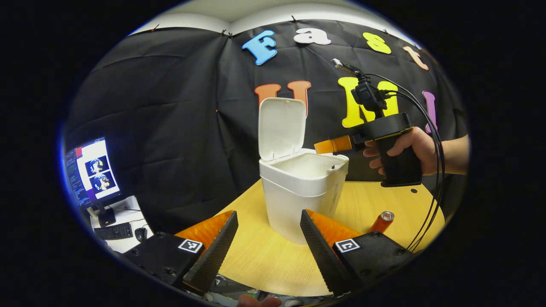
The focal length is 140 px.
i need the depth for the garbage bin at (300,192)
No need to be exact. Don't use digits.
twenty-six centimetres
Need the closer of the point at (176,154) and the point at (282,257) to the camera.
the point at (282,257)
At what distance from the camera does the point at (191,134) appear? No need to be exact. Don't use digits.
sixty-eight centimetres
